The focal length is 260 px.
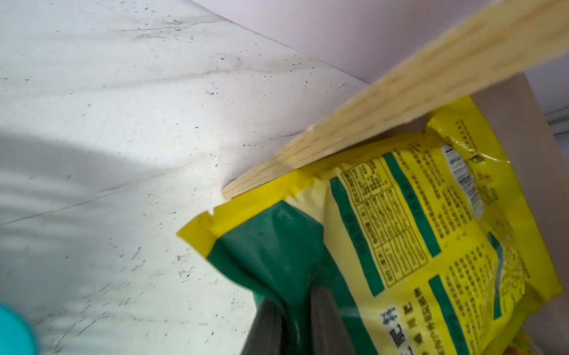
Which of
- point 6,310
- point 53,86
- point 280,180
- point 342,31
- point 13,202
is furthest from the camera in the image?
point 342,31

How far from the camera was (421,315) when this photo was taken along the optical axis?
11.2 cm

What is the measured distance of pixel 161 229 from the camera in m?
0.26

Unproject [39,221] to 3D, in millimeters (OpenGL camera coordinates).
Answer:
(-203, -33, -229)

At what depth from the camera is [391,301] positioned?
109 millimetres

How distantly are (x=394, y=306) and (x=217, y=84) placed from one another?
0.898ft

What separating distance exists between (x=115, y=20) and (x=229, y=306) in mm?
301

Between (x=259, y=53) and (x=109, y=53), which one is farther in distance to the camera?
(x=259, y=53)

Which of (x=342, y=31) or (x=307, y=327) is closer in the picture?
(x=307, y=327)

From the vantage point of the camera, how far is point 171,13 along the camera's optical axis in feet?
0.96

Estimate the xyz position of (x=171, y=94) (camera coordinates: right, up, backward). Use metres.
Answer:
(-0.121, 0.084, -0.282)

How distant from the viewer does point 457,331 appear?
0.12 m

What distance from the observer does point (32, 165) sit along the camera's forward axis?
0.23m

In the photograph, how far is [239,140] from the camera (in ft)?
0.99

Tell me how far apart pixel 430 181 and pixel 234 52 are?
0.27 meters

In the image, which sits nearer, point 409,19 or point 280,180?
point 280,180

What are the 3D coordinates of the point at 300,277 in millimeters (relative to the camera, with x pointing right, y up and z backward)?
(6, -32, -94)

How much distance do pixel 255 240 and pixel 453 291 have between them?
9.4 centimetres

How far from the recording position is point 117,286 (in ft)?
0.79

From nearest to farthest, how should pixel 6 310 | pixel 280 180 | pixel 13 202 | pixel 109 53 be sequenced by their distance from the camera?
pixel 280 180 < pixel 6 310 < pixel 13 202 < pixel 109 53

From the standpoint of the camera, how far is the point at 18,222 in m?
0.22

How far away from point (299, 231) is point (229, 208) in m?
0.03

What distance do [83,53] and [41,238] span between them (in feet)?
0.54
